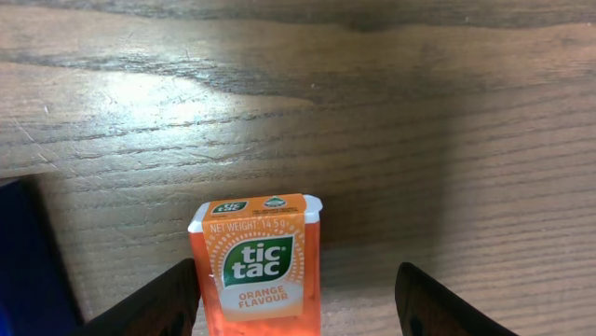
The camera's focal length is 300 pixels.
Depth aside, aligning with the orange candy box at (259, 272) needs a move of 1cm to the left and 1cm up.
